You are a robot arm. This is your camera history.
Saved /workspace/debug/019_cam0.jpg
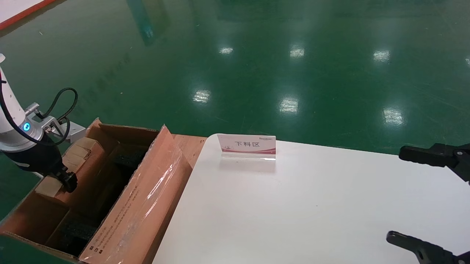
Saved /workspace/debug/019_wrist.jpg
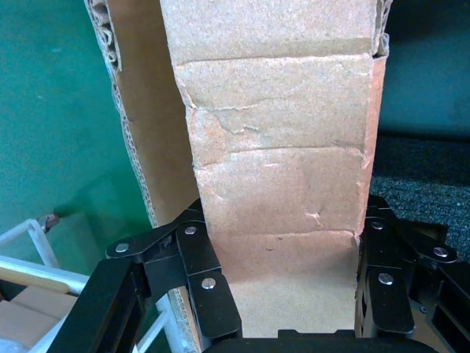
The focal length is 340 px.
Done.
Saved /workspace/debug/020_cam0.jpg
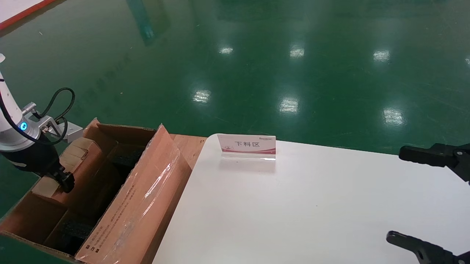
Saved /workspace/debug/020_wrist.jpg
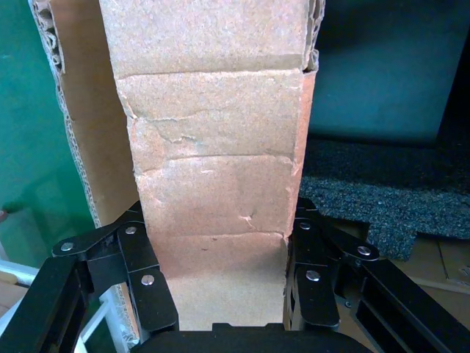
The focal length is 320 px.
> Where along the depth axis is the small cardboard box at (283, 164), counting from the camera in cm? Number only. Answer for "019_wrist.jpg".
10.6
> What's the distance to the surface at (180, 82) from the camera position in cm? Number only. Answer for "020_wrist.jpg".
9.4
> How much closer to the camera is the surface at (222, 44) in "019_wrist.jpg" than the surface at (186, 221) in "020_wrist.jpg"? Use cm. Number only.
2.4
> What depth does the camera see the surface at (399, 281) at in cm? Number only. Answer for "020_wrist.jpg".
10.2
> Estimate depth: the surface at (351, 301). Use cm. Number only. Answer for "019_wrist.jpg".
12.9
